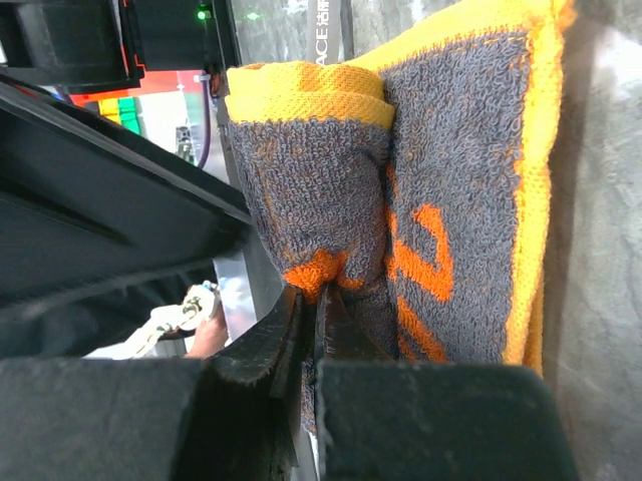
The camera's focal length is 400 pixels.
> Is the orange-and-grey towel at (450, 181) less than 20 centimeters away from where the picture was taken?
Yes.
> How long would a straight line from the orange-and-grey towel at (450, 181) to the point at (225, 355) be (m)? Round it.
approx 0.07 meters
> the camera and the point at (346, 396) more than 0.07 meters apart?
No.
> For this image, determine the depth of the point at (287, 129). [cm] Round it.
Roughly 11 centimeters from the viewpoint.
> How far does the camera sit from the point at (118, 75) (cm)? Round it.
About 30 centimeters.
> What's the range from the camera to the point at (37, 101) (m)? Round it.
Close to 0.10 meters.
